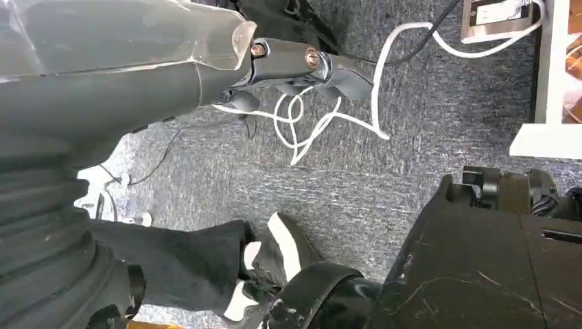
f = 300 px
[request] What's the z-distance of the spot at pixel (x=405, y=110) from the camera? [centimetres]
[reply] around 69.3 centimeters
[request] Which of these two is further from the camera: the spot at pixel (x=206, y=303), the spot at pixel (x=504, y=182)?
[reply] the spot at pixel (x=206, y=303)
[request] Point to a grey floor.
[reply] (x=383, y=171)
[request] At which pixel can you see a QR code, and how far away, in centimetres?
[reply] not found
